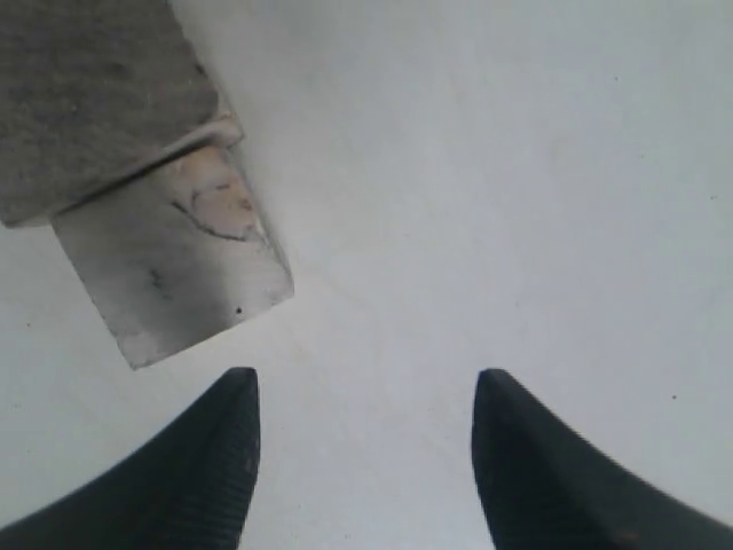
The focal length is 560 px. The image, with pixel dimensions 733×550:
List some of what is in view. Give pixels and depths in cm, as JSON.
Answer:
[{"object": "smallest cube", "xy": [182, 258], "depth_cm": 12.3}]

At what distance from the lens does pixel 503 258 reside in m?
0.171

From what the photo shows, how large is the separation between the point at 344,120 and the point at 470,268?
5.7 centimetres

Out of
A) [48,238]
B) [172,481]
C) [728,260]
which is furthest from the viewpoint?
[728,260]

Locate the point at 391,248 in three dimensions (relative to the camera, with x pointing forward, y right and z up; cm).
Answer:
(16.7, 0.8, 0.2)

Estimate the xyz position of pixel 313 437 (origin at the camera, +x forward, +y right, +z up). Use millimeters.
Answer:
(169, -15, -54)

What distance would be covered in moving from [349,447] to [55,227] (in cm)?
10.2

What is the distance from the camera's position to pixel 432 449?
17.4 centimetres

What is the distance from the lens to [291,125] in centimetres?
16.0

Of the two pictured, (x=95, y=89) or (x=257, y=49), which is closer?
(x=95, y=89)

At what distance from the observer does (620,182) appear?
0.570ft

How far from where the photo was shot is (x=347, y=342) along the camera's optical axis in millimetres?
167

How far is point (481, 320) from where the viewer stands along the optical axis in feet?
0.564

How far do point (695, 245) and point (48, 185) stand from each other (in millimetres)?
179

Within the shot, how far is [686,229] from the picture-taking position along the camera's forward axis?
0.584 ft

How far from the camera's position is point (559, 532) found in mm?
75

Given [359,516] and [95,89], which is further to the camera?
[359,516]

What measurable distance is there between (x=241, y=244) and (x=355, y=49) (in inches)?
2.77
